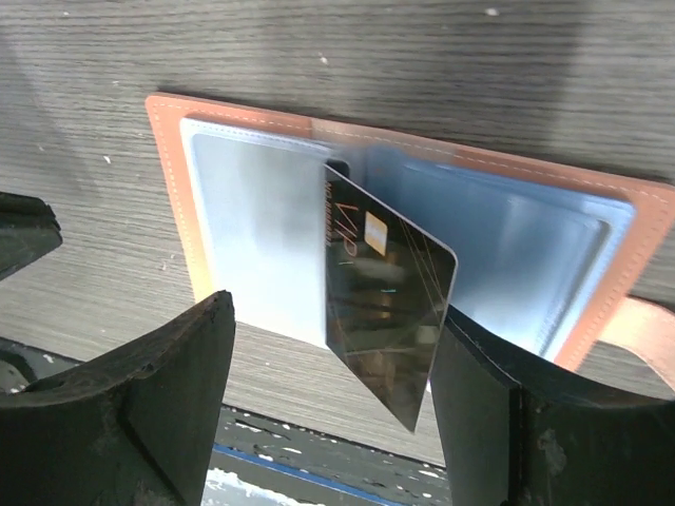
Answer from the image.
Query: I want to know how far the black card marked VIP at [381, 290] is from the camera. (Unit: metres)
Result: 0.138
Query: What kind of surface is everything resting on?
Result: It's a grey wood-grain surface with a few small white specks on it.
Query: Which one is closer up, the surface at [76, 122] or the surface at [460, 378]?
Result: surface at [460, 378]
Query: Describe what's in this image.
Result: A dark gripper is over an open card holder with clear plastic sleeves and a tan stitched edge, with a black VIP card standing up between the sleeves.
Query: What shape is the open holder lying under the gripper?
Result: Flat rectangle with rounded corners
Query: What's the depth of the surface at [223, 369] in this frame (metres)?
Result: 0.136
